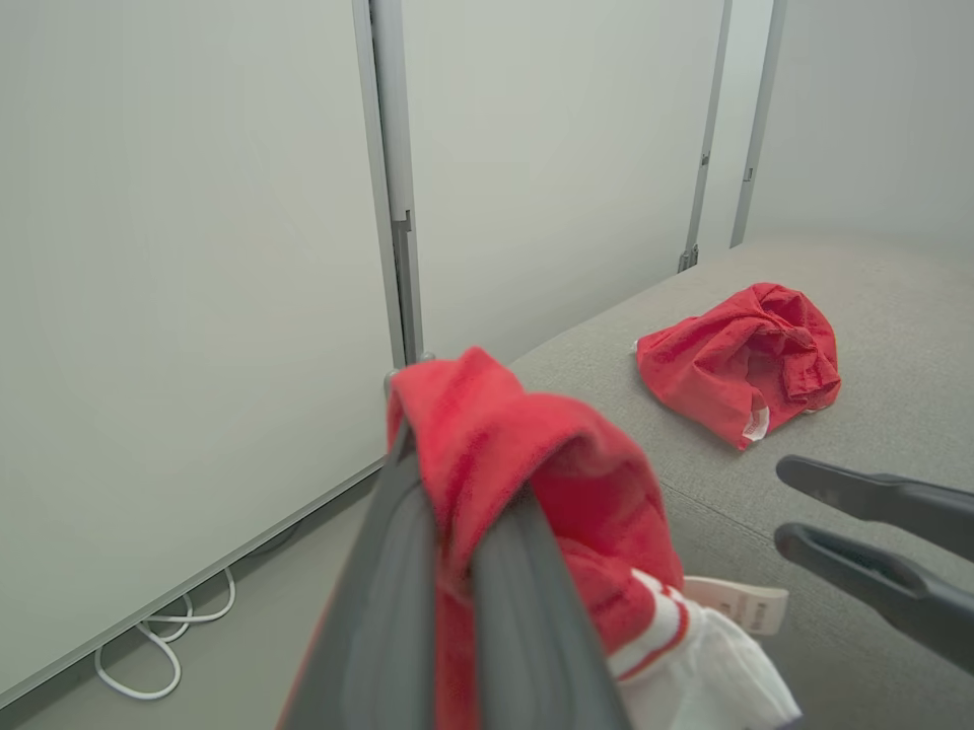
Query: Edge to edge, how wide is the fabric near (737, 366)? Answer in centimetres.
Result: Something like 12.4 cm.
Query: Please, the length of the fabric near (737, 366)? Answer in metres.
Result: It measures roughly 0.184 m.
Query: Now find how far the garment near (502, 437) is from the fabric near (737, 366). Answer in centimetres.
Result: Looks like 45.8 cm.
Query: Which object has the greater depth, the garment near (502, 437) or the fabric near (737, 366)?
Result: I'd go with the fabric.
